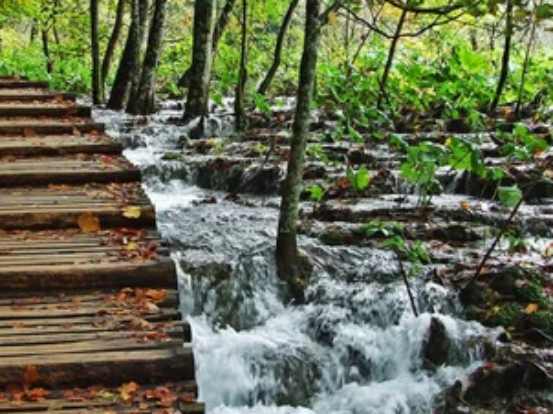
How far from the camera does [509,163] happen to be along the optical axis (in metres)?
9.93

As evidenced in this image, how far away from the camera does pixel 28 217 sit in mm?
6082

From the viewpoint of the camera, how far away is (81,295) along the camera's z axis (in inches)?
192

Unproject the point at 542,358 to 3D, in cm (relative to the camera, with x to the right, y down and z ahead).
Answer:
(209, 120, 570)

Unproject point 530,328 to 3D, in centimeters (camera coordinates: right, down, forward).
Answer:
(213, 103, 609)

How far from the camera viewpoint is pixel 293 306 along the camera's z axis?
6.64 metres

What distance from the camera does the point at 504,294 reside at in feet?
21.3

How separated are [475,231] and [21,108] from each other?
6.46 m

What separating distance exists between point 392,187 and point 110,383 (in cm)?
651

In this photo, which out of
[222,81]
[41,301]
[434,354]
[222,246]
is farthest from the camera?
[222,81]

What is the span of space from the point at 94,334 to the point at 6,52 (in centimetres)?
2532

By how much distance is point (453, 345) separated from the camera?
600cm

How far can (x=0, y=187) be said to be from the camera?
7080 mm

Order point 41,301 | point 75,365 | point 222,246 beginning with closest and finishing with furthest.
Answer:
point 75,365
point 41,301
point 222,246

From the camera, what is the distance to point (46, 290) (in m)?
4.92

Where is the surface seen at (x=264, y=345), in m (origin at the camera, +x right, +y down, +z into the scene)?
(-0.11, 1.20, 6.03)

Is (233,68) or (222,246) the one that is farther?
(233,68)

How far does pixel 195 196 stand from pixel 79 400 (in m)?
6.15

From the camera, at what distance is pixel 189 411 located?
3.53 m

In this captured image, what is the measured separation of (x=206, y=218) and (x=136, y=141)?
399 cm

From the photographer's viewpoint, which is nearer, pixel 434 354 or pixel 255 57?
pixel 434 354

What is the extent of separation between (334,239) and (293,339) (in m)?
1.80

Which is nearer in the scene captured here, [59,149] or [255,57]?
[59,149]
